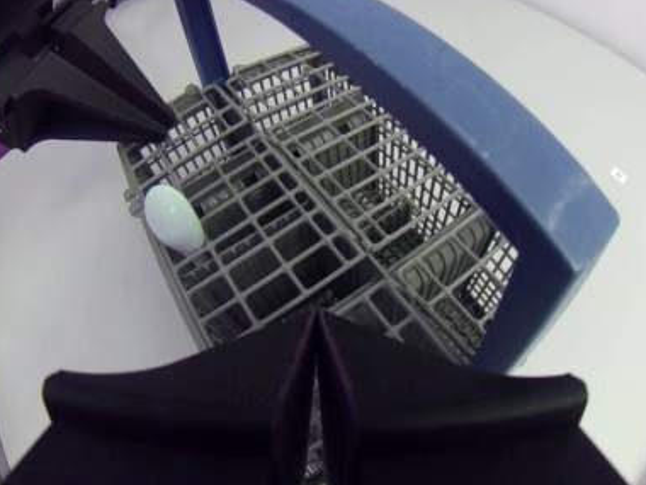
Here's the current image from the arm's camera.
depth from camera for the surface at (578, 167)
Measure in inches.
Somewhere near 2.0 inches.

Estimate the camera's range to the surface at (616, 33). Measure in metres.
Looks like 0.391 metres.

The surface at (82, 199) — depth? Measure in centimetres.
35.4 centimetres or so.

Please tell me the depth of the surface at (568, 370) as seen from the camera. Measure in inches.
It's 8.6 inches away.

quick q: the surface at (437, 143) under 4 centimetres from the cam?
No.

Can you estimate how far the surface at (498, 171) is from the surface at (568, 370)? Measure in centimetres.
I'd say 24.3 centimetres.

